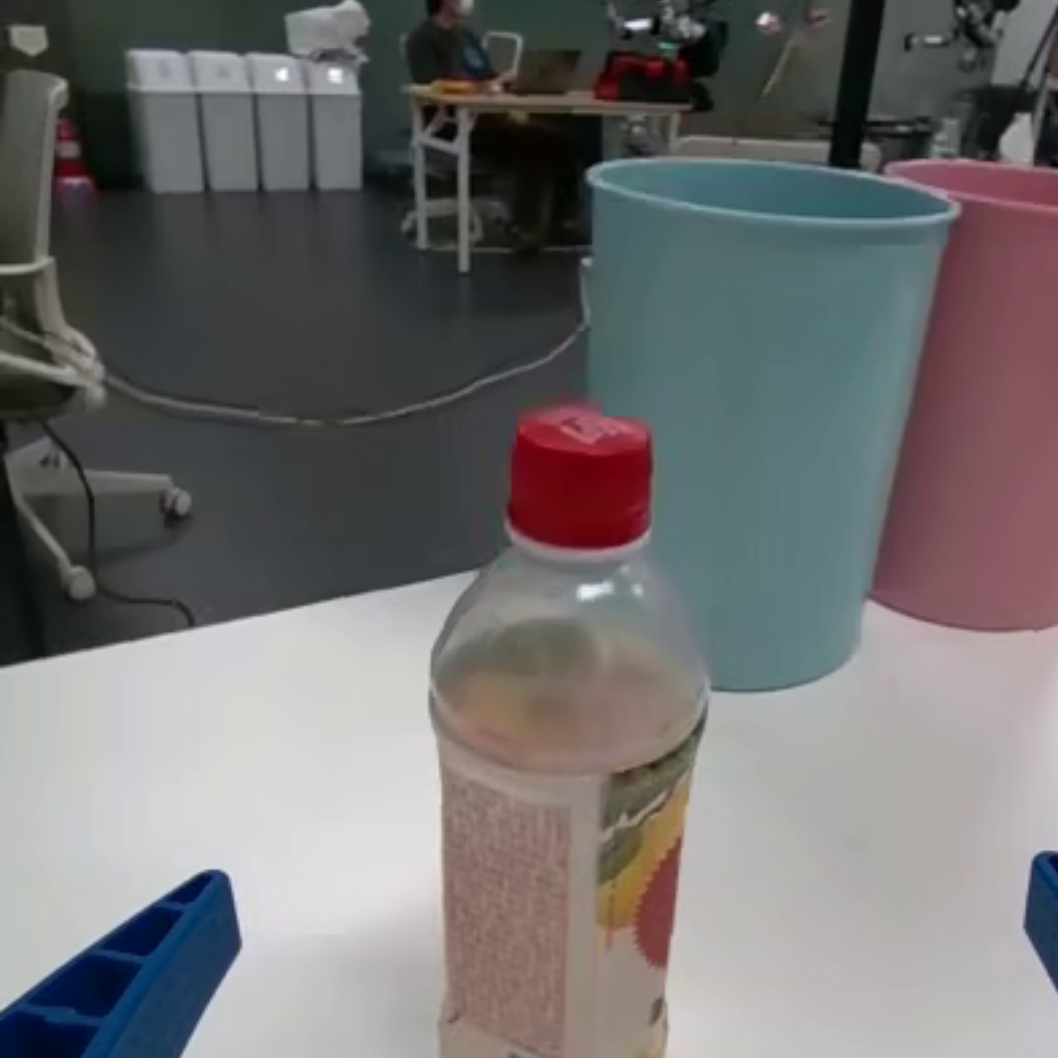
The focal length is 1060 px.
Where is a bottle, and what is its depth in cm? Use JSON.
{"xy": [566, 712], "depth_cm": 22.9}
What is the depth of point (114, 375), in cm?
335.2
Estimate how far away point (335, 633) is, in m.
0.536
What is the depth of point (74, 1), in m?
5.554
